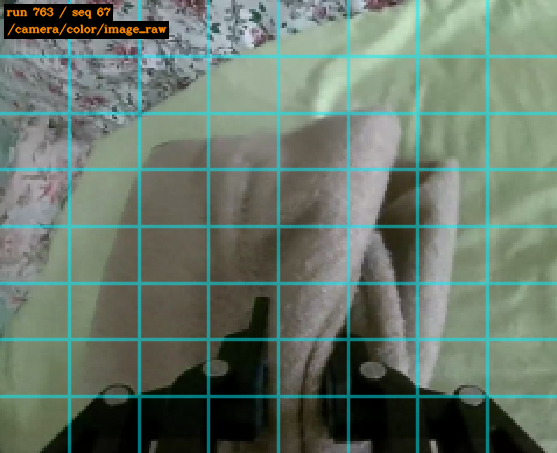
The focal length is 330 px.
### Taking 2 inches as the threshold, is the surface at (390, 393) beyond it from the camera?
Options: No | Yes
Yes

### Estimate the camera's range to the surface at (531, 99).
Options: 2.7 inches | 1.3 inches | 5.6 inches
5.6 inches

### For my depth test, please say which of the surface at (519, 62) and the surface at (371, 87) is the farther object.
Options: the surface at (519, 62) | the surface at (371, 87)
the surface at (371, 87)

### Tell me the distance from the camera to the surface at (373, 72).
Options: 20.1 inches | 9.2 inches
9.2 inches

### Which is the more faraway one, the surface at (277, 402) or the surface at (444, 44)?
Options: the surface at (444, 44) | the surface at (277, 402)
the surface at (444, 44)

